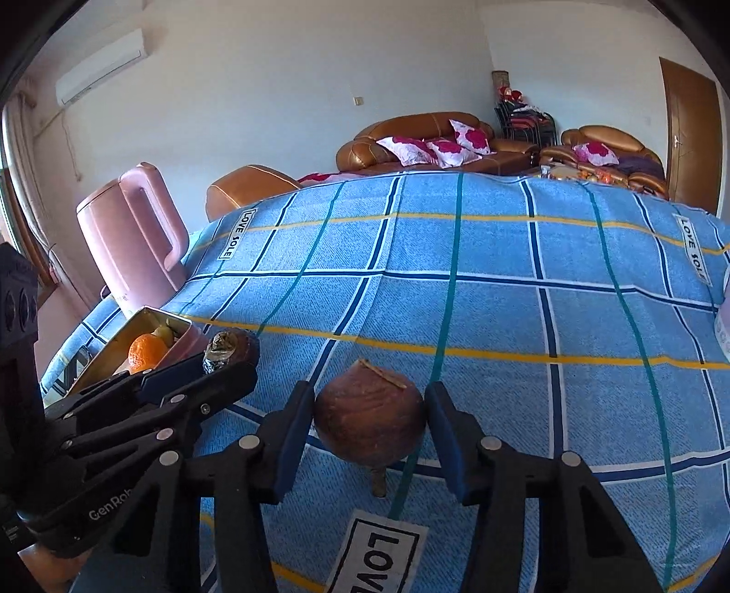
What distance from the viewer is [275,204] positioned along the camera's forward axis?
389 mm

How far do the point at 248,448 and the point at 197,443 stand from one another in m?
0.133

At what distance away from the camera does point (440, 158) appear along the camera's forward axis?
2.075 meters

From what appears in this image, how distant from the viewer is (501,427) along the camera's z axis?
0.126 metres

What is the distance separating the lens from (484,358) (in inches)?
6.50

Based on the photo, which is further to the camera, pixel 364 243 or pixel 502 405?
pixel 364 243

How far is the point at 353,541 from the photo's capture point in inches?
3.73

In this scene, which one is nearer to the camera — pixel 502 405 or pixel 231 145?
pixel 502 405

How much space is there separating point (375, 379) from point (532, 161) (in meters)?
3.335

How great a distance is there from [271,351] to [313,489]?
119 mm

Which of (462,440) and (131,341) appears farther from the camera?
(131,341)

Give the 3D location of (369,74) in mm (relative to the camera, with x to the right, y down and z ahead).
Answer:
(33, -2198, 2137)

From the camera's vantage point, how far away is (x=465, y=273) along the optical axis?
0.750 feet

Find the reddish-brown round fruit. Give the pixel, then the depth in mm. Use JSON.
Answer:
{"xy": [370, 423], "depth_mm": 93}

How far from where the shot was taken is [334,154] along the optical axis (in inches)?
92.16

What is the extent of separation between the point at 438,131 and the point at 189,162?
89.94 inches

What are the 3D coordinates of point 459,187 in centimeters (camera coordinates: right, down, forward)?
(10.4, -12.4, 28.6)

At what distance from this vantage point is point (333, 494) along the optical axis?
116 millimetres
